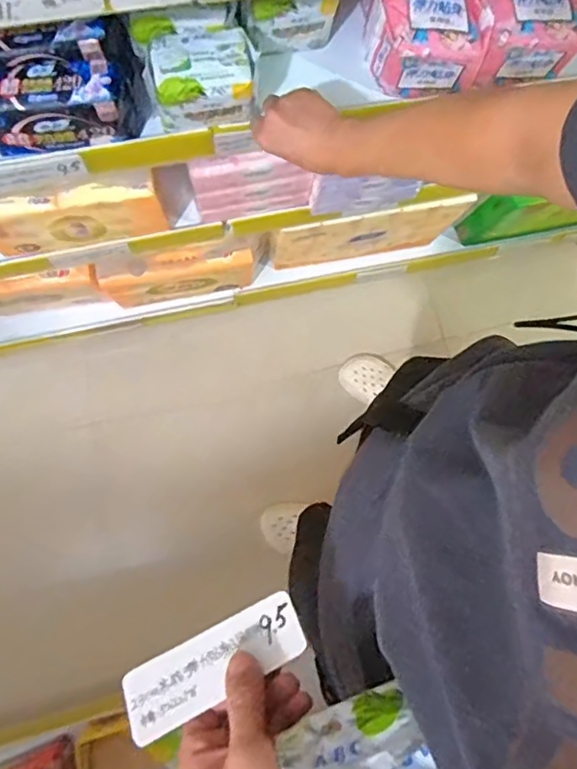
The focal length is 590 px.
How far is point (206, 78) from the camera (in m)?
0.560
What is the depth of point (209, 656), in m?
0.355
